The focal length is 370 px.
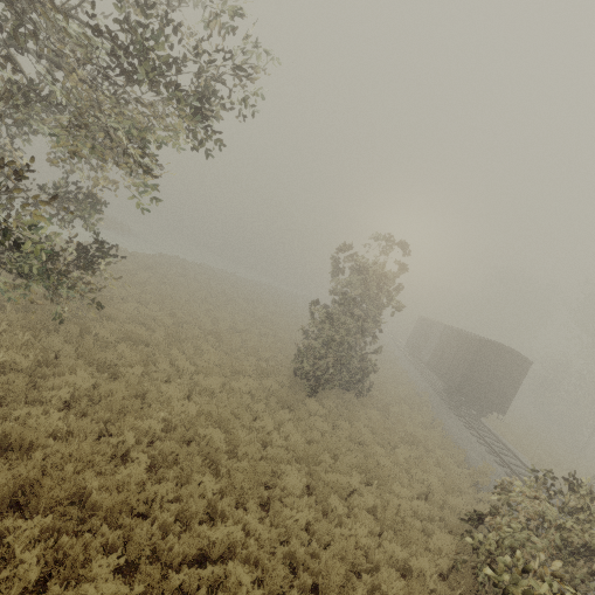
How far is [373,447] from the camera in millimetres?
11739

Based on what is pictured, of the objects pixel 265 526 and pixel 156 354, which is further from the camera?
pixel 156 354

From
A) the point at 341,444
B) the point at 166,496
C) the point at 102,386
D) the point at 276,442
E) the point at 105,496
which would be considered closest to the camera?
the point at 105,496

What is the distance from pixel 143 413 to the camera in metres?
8.87

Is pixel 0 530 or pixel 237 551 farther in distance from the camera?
pixel 237 551

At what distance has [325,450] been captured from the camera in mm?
10846

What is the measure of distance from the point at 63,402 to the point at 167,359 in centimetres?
436

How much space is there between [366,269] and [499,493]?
9.41 meters

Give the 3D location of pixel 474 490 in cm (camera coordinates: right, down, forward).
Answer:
(616, 674, 1216)

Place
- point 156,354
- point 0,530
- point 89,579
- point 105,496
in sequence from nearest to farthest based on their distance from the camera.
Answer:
point 89,579 < point 0,530 < point 105,496 < point 156,354

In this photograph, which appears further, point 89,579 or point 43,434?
point 43,434

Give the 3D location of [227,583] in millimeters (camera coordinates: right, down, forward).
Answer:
(-961, 3989, 5032)

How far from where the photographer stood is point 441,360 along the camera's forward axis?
1036 inches

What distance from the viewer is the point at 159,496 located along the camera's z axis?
6228 millimetres

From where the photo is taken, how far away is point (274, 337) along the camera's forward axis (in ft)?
76.0

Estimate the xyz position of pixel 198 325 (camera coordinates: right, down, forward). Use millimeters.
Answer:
(-4581, 1401, 17901)

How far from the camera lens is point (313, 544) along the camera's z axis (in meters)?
6.78

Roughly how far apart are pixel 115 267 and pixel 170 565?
63.8ft

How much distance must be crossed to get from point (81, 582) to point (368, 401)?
13.8 m

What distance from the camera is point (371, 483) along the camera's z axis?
1029 cm

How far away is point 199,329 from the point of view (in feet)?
59.6
